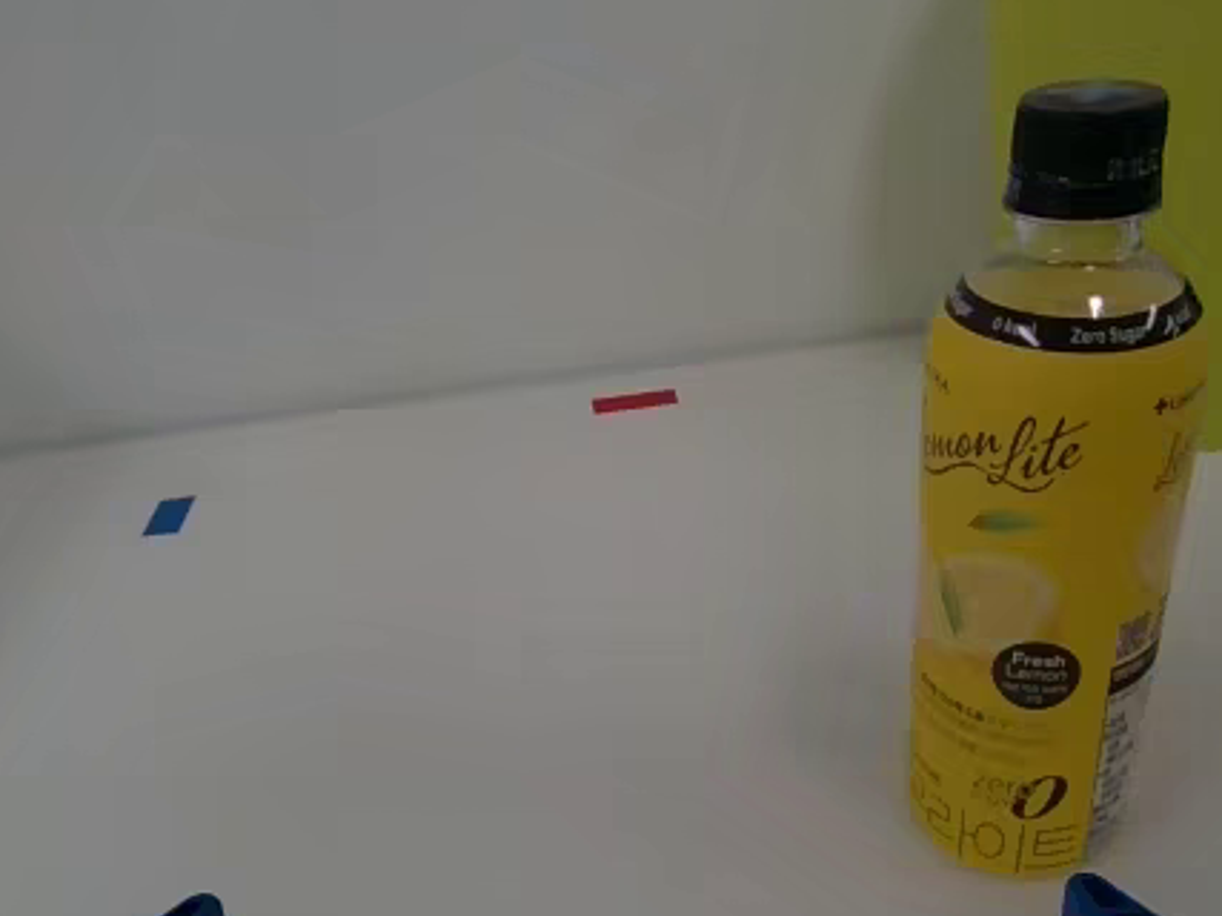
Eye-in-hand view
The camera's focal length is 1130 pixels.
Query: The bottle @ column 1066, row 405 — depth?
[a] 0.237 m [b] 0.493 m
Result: [a] 0.237 m
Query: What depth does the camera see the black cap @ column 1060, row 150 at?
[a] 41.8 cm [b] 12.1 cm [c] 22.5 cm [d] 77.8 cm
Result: [c] 22.5 cm
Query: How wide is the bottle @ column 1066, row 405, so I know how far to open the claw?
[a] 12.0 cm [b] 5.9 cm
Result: [b] 5.9 cm
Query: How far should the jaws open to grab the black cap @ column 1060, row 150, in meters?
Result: 0.029 m.
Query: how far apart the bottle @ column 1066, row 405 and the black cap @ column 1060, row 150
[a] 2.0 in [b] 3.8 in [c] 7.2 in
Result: [a] 2.0 in
